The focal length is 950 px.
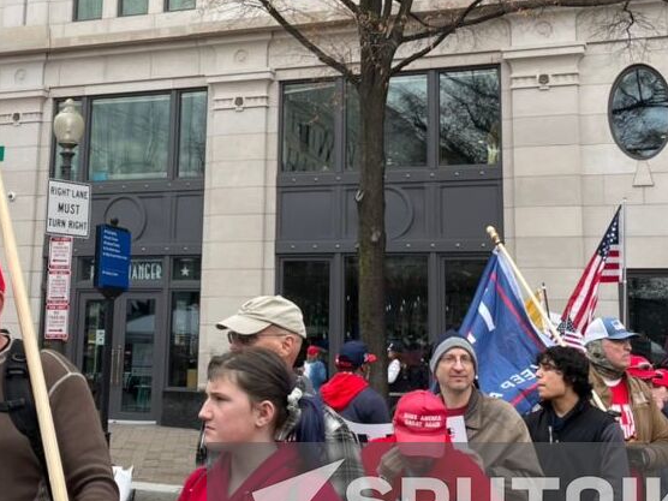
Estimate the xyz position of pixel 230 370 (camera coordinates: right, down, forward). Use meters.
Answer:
(-0.32, 0.36, 2.86)

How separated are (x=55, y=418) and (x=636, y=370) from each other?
523 cm

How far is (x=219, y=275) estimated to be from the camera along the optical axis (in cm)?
2041

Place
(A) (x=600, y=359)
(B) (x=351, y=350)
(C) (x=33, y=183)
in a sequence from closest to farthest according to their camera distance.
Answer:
(A) (x=600, y=359), (B) (x=351, y=350), (C) (x=33, y=183)

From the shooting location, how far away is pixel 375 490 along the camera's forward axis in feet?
12.6

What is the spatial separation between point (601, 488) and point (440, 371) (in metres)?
1.06

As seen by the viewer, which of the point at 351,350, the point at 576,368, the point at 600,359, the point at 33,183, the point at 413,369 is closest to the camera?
the point at 576,368

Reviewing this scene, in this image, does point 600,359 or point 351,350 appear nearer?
point 600,359

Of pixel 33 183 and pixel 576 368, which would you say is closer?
pixel 576 368

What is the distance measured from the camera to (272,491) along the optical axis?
2.77 metres

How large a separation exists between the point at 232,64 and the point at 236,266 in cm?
460

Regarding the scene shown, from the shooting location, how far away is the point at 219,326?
503 centimetres

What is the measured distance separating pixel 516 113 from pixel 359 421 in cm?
1323

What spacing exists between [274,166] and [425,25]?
5702mm

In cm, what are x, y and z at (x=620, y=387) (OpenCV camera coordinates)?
(189, 91, 653)

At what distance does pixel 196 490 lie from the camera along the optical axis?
289cm

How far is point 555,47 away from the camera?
19122 millimetres

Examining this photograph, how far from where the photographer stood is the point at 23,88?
74.2ft

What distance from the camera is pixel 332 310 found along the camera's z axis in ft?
65.0

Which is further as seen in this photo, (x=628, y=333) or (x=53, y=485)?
(x=628, y=333)

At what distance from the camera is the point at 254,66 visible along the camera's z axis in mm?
20951

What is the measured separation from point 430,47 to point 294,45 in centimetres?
612

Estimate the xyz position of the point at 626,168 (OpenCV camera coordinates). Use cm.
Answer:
(560, -159, 1876)
